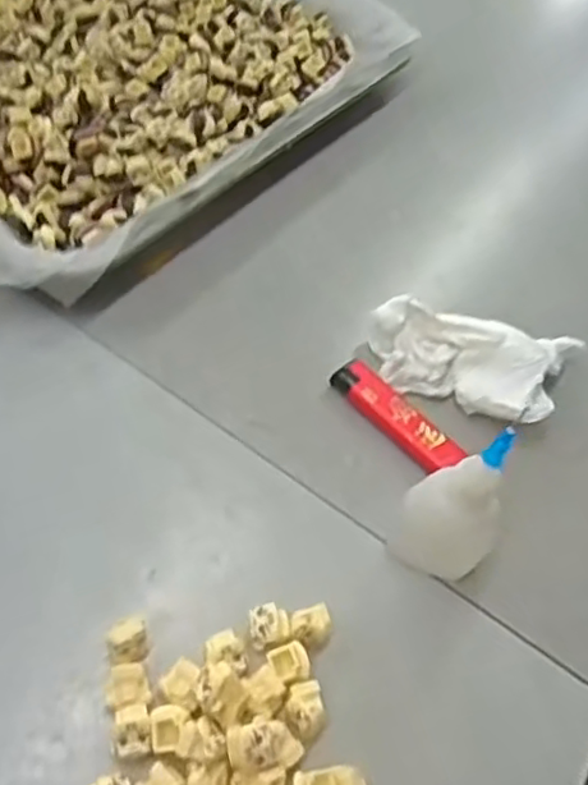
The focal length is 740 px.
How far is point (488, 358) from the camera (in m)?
0.340
